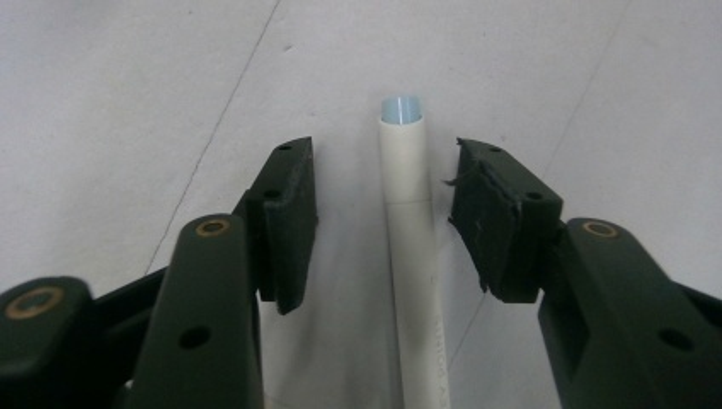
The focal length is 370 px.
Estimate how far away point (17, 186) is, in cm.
10.6
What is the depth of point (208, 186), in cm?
10.7
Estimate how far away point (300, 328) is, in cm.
10.8
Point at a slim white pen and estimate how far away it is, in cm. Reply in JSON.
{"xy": [414, 256], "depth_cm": 10.1}
